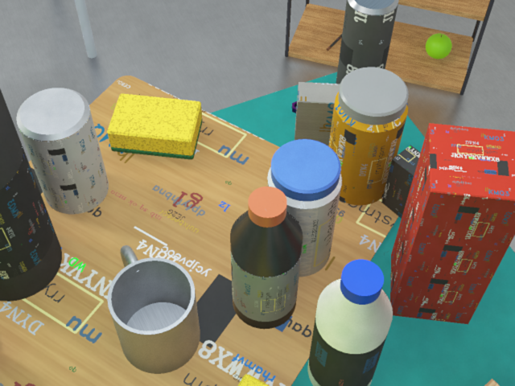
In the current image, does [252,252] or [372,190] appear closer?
[252,252]

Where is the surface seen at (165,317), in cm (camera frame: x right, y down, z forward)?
(-8.5, 11.4, 67.4)

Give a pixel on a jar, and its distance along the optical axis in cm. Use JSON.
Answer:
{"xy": [368, 131], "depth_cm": 66.0}

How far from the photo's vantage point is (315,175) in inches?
23.82

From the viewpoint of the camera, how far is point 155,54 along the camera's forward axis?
2195 millimetres

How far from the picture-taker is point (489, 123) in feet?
6.686

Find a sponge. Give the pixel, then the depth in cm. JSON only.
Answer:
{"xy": [155, 126], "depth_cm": 77.7}

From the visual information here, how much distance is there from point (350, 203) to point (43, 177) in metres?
0.305

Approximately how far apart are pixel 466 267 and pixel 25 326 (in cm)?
39.5

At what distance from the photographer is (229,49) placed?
7.250 feet

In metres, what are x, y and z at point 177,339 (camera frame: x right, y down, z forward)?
(-0.066, 0.122, 0.607)

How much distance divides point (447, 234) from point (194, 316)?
218 mm

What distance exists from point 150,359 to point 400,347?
22.4 centimetres

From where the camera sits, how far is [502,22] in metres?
2.295

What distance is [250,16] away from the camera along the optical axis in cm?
230.1

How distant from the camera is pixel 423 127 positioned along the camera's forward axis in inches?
79.80

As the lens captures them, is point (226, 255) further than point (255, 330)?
Yes

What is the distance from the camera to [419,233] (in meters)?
0.573

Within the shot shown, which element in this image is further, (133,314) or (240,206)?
(240,206)
